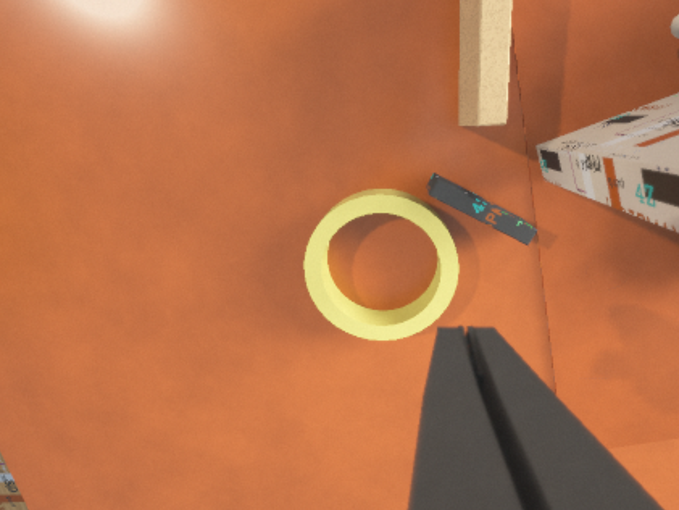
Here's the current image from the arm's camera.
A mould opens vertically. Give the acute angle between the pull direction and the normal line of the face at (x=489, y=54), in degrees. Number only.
1

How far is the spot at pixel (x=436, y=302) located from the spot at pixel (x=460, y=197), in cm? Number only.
7

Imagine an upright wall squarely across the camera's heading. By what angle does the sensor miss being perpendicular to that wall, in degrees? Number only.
19

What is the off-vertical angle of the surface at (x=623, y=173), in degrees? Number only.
0

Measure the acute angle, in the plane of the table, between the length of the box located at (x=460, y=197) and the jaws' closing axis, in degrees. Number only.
26

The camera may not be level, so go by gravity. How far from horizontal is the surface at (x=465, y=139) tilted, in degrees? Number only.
0

